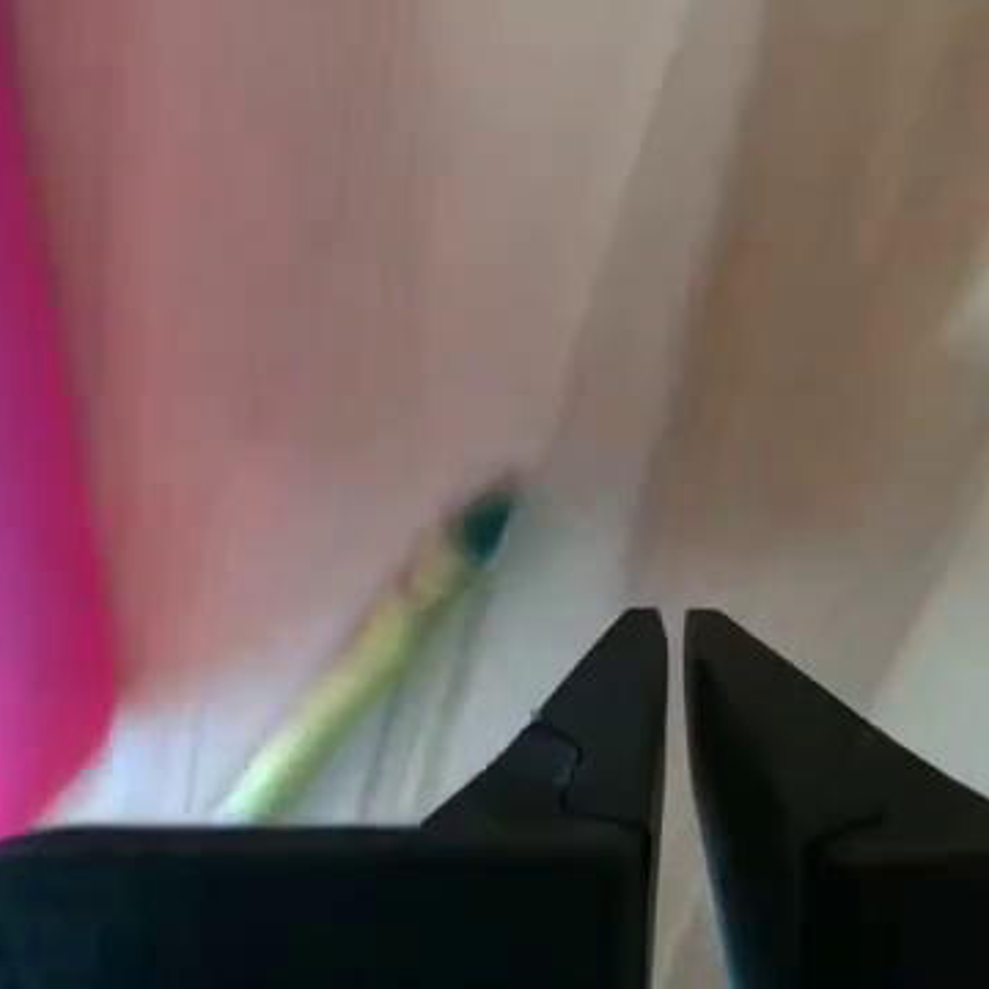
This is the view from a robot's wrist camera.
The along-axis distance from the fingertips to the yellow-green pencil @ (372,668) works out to 17 millimetres.
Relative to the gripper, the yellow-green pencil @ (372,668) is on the left.
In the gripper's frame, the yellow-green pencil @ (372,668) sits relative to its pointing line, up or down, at 12 millimetres down.
